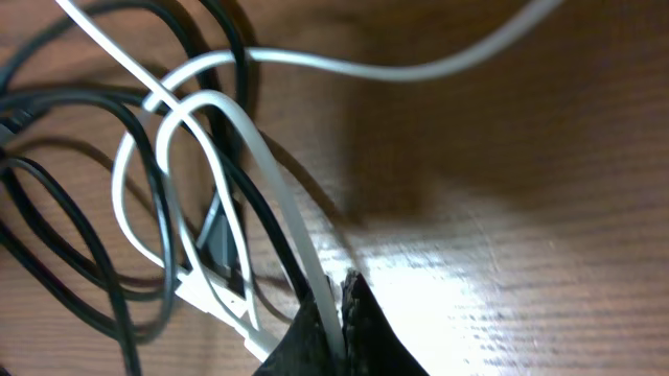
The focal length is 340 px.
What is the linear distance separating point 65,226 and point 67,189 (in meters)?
0.018

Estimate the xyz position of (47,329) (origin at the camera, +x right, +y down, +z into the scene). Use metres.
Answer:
(-0.145, 0.073, 0.172)

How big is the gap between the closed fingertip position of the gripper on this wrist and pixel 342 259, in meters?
0.030

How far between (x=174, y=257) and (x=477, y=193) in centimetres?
11.2

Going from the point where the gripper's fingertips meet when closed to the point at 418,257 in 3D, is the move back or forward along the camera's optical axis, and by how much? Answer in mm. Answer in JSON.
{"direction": "forward", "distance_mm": 22}

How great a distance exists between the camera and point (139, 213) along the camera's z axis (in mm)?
142

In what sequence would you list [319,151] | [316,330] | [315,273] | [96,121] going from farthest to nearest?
[96,121], [319,151], [315,273], [316,330]

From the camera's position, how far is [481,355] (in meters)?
0.118

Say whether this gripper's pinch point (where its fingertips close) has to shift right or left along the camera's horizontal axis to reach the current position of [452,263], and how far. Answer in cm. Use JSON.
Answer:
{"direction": "right", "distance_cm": 4.1}

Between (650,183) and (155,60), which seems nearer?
(650,183)

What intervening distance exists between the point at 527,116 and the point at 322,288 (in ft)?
0.254

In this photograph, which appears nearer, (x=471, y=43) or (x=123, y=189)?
(x=471, y=43)

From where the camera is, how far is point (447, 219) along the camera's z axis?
111mm

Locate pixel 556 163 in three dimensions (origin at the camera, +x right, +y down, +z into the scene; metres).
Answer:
(0.067, -0.007, 0.100)

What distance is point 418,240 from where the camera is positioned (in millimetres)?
115

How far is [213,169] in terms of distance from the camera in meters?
0.121

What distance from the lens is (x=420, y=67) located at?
0.341ft

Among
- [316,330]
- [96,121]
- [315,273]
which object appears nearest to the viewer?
[316,330]

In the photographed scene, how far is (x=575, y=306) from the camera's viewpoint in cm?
10.7

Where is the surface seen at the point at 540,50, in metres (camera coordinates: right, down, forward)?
(0.059, -0.039, 0.095)

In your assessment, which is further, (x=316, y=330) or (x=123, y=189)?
(x=123, y=189)

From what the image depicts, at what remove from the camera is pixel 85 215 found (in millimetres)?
150

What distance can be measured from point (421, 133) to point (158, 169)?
97mm

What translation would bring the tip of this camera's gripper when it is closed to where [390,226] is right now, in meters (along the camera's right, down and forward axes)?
(0.020, -0.021, 0.022)

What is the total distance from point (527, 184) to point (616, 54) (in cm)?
4.1

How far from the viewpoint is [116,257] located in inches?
5.91
